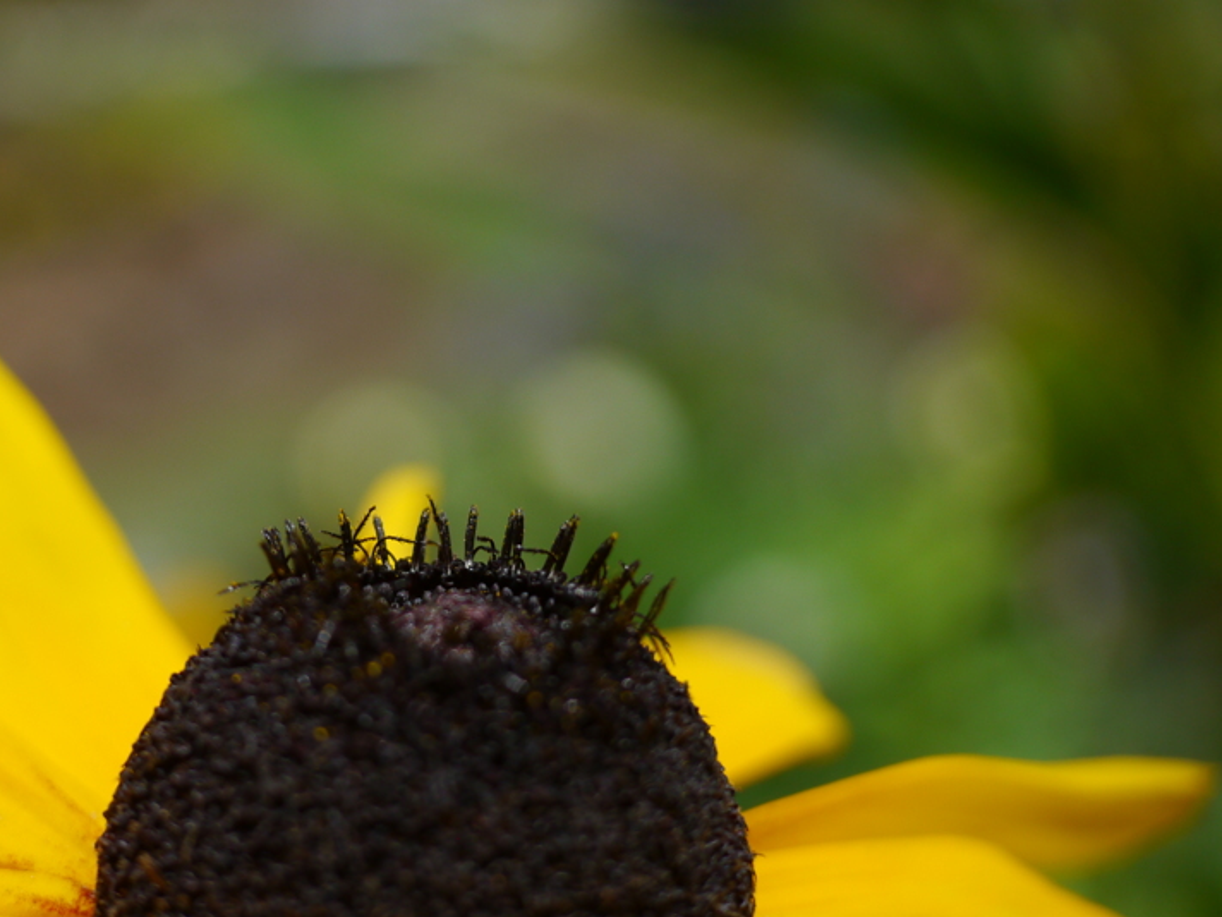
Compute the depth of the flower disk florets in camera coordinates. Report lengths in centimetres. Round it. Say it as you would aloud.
Six centimetres
